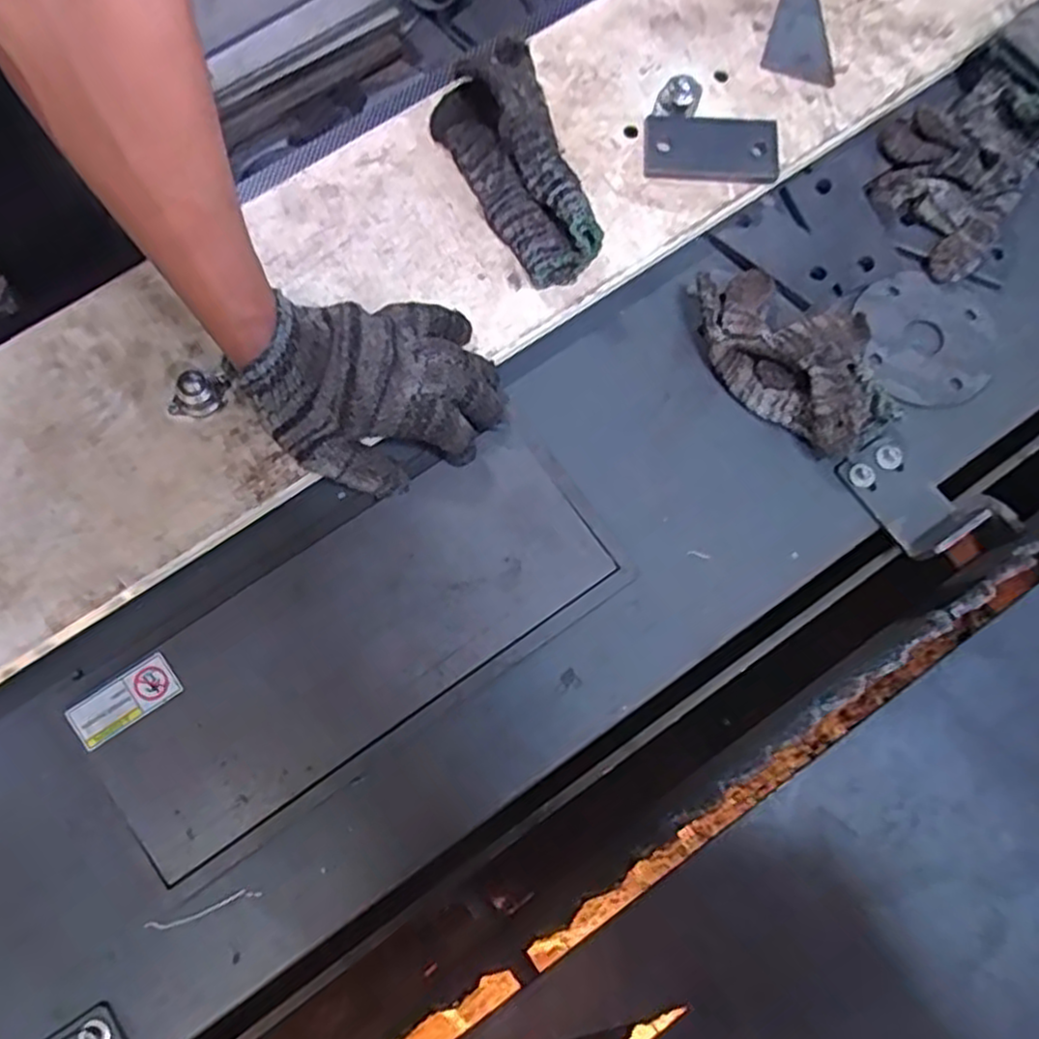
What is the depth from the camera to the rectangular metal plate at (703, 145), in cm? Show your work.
Edges: (644, 146), (778, 152)
True size parallel to the image plane: about 10.1 cm
Size in the image = sqrt((778 - 644)^2 + (152 - 146)^2) = 134 px
Focal length: about 730 px
Depth = focal length * true size / size in the image = 730 * 10.1 / 134 = 55.0 cm
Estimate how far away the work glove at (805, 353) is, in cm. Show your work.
Edges: (690, 288), (890, 419)
True size parallel to the image plane: about 17.1 cm
Size in the image = sqrt((890 - 690)^2 + (419 - 288)^2) = 239 px
Depth = focal length * true size / size in the image = 730 * 17.1 / 239 = 52.2 cm
